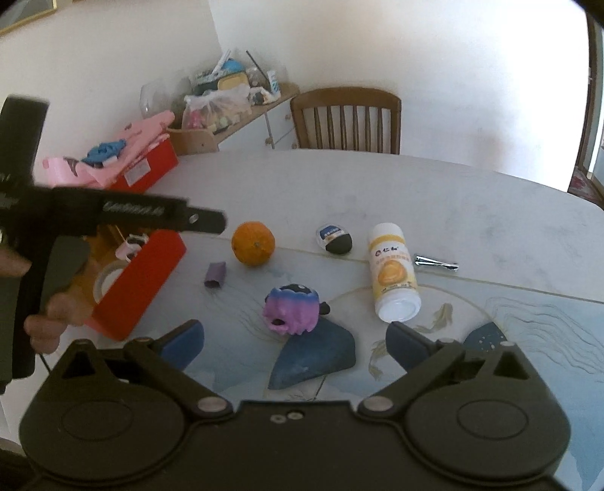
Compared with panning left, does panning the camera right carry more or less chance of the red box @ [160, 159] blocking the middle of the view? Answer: Less.
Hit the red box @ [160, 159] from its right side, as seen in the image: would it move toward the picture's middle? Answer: No.
